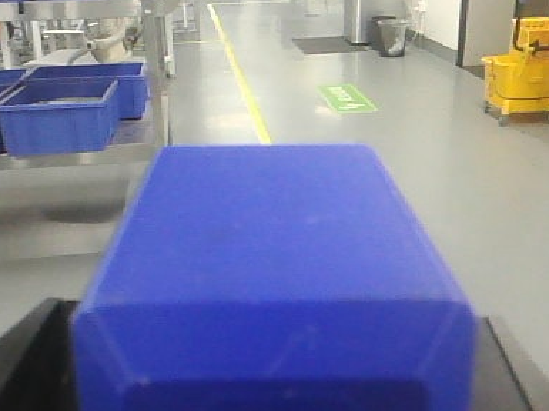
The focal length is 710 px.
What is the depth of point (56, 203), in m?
2.907
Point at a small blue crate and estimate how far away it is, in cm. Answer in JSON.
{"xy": [56, 116], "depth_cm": 227.7}
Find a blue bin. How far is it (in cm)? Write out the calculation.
Position in the image: (274, 323)
Endpoints: (74, 361), (471, 361)
Size in pixels = 471 - 74 = 397 px
True size ~ 4.4 cm
Distance = focal length * true size / size in pixels = 710 * 4.4 / 397 = 7.9 cm
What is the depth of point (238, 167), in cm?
11.9
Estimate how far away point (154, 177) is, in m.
0.123
